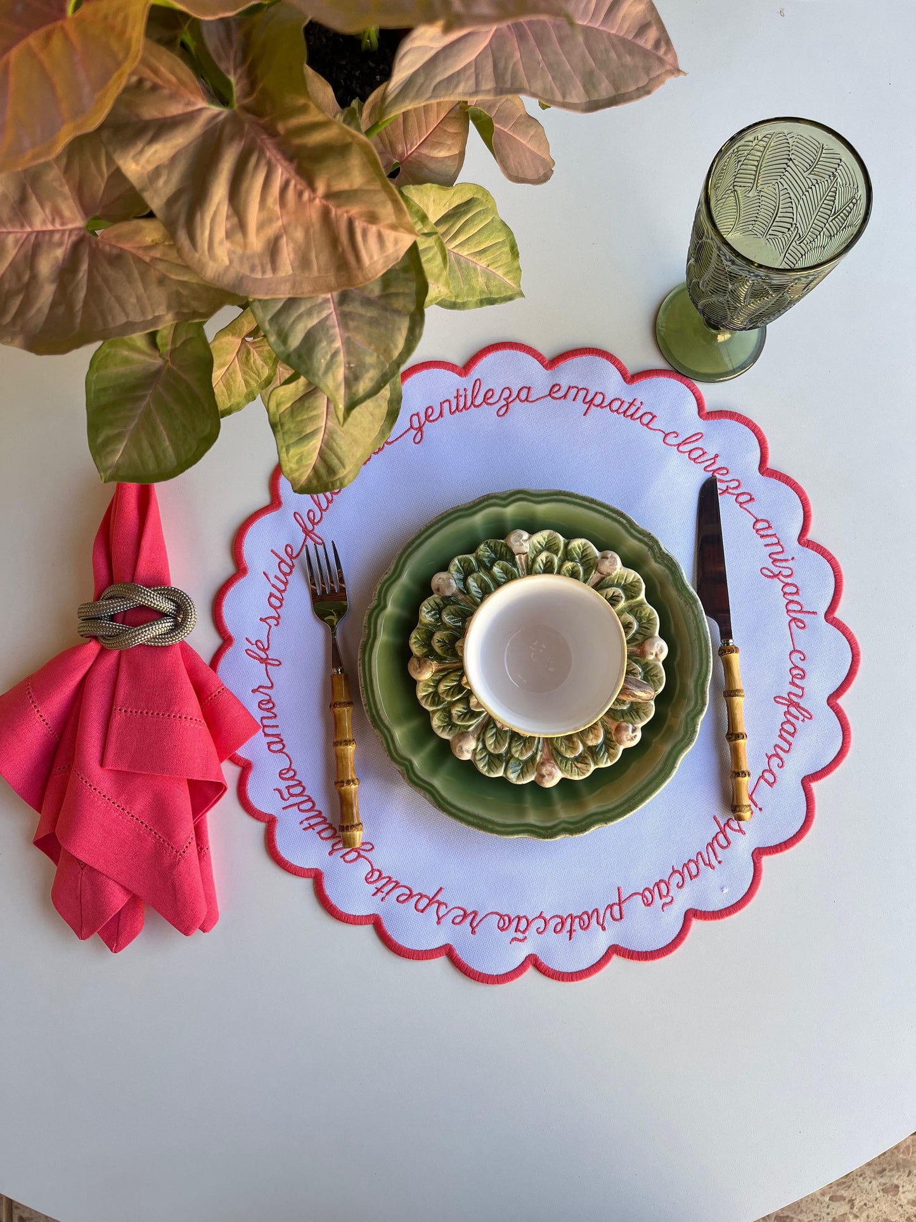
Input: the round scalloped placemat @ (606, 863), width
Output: 395mm
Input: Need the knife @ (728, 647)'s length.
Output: 208mm
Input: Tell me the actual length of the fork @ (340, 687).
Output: 182mm
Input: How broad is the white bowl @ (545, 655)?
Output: 99mm
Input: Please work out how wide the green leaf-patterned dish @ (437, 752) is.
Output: 208mm
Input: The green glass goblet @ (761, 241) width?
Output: 84mm
